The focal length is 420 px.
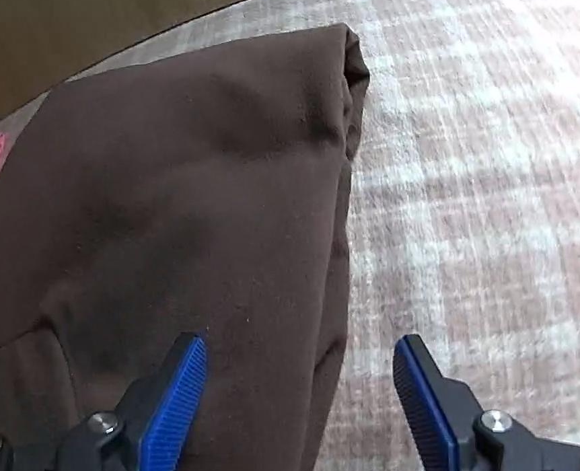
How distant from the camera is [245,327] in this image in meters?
0.144

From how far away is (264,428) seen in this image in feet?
0.409

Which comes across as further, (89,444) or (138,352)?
(138,352)

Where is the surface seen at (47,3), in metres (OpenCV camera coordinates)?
(-0.233, -0.222, 0.300)

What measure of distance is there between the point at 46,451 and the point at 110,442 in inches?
0.70

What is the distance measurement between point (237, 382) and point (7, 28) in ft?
1.400

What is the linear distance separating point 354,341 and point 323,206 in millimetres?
53

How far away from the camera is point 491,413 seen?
7.7cm

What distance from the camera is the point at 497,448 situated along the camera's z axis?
0.067m

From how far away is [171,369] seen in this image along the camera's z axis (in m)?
0.101

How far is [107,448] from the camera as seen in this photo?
0.069 m

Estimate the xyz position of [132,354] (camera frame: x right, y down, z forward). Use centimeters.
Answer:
(-6.3, 4.7, 15.1)

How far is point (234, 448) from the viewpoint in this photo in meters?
0.123

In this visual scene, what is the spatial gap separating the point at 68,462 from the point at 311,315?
95 mm

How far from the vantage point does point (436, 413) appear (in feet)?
0.271

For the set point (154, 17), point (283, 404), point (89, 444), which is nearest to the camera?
point (89, 444)

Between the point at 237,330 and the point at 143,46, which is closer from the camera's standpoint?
the point at 237,330
